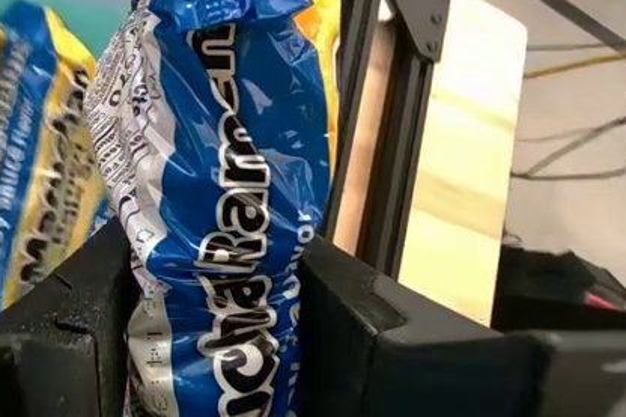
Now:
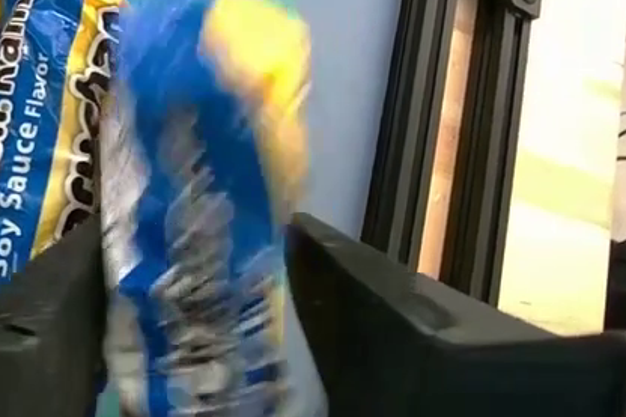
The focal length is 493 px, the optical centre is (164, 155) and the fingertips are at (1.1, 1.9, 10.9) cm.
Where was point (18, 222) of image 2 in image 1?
[8, 218]
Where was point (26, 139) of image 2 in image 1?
[13, 159]
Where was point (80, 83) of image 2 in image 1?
[56, 121]
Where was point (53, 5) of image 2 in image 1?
[37, 64]
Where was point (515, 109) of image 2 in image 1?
[417, 138]
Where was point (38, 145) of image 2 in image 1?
[24, 164]
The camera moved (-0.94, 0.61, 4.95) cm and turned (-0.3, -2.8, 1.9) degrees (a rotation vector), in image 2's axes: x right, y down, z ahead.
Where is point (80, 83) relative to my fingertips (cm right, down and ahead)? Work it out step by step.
In image 1: (56, 121)
Lens distortion: small
Corrected for the turn = (56, 121) rotated by (0.3, 2.8, -1.9) degrees = (80, 122)
Parallax in y = 122 - 83 = 39 px
Pixels from centre = 122 - 155 = -33 px
Depth = (focal length × move down - pixels from centre × move ahead) / parallax = (493 × 0.61 - (-33) × 4.95) / 39 = (300.73 - (-163.35)) / 39 = 464.08 / 39 = 11.9 cm
Right of the camera = (x - centre x) × depth / focal length = (80 - 164) × 11.9 / 493 = -2.0 cm
Down from the camera = (y - centre y) × depth / focal length = (83 - 155) × 11.9 / 493 = -1.7 cm
From the fingertips = (right, down, depth) - fingertips = (-2.0, -1.7, 11.9) - (1.1, 1.9, 10.9) = (-3.1, -3.6, 1.0) cm
If I closed now, would that point be between the fingertips? no
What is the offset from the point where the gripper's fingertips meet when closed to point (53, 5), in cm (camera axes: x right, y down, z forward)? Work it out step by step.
In image 1: (37, 64)
Lens distortion: small
Corrected for the turn = (37, 64) rotated by (0.3, 2.8, -1.9) degrees = (59, 66)
Parallax in y = 66 - 5 = 61 px
Pixels from centre = 66 - 155 = -89 px
Depth = (focal length × move down - pixels from centre × move ahead) / parallax = (493 × 0.61 - (-89) × 4.95) / 61 = (300.73 - (-440.55)) / 61 = 741.28 / 61 = 12.2 cm
Right of the camera = (x - centre x) × depth / focal length = (53 - 164) × 12.2 / 493 = -2.7 cm
Down from the camera = (y - centre y) × depth / focal length = (5 - 155) × 12.2 / 493 = -3.7 cm
From the fingertips = (right, down, depth) - fingertips = (-2.7, -3.7, 12.2) - (1.1, 1.9, 10.9) = (-3.8, -5.6, 1.3) cm
If I closed now, would that point be between the fingertips? no
